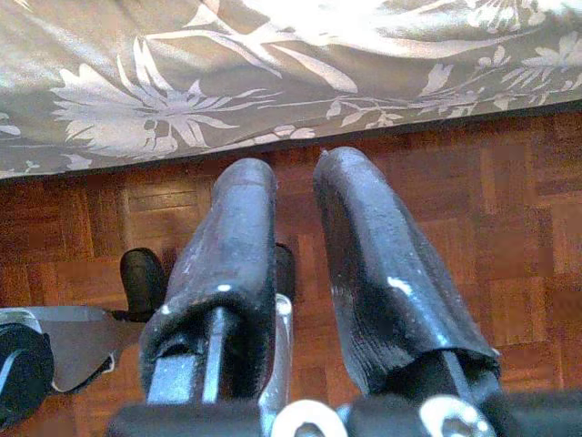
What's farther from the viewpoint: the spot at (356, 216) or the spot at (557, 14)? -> the spot at (557, 14)
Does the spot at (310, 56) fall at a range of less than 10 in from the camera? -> Nope.
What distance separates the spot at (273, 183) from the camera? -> Depth: 3.3 in.
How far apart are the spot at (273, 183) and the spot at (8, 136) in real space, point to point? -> Approximately 16.0 in.
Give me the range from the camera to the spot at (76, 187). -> The depth is 27.8 in.
